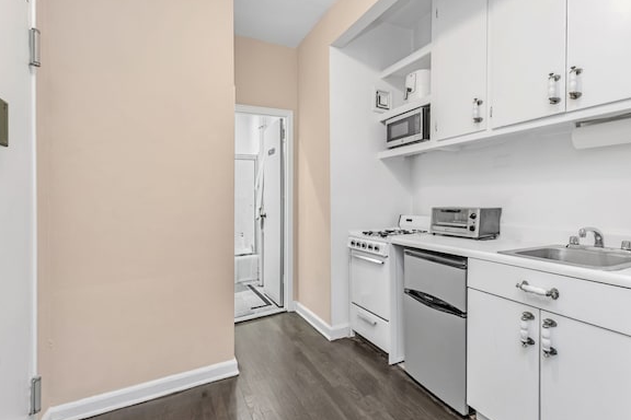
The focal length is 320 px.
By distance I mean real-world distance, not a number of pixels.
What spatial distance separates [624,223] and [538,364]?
0.85m

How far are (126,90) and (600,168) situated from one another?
2633mm

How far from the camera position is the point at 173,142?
78.0 inches

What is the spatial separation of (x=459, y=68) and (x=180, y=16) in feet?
5.81

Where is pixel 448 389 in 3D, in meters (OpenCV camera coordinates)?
(0.75, 1.01, 1.77)

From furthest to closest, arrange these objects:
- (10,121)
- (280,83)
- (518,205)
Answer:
(280,83) > (518,205) > (10,121)

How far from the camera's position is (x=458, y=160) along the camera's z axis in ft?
8.18

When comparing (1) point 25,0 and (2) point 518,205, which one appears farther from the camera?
(2) point 518,205

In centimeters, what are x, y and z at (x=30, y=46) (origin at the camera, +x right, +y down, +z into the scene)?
(-130, -75, 148)

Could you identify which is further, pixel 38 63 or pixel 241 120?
pixel 241 120

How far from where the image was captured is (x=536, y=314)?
1352 millimetres

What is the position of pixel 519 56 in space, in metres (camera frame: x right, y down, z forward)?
(1.07, -0.81, 1.65)

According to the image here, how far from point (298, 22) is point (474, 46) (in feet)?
5.56

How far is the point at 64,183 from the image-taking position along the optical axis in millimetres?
1724

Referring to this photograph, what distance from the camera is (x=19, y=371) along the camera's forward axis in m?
1.35

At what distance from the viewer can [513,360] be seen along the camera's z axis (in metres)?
1.44

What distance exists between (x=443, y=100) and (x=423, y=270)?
3.76 ft

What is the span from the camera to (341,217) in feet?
9.06

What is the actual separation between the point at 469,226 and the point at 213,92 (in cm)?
188

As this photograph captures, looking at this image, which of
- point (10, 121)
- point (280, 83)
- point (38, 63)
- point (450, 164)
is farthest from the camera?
point (280, 83)

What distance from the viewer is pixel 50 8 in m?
1.69

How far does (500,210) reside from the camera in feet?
6.95

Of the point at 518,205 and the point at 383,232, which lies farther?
the point at 383,232
